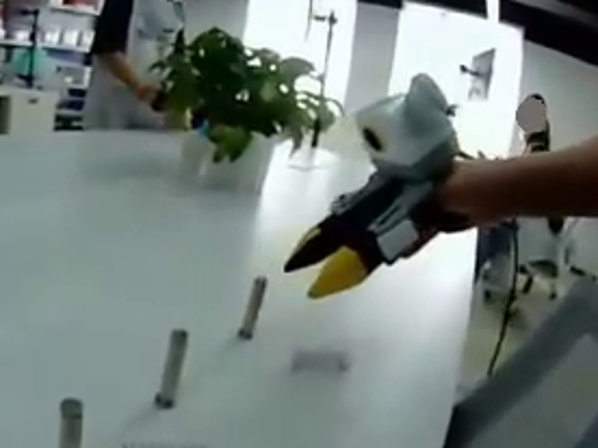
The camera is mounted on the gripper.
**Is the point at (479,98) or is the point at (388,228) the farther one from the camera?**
point at (479,98)

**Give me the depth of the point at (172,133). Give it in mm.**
1631

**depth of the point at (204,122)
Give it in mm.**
928

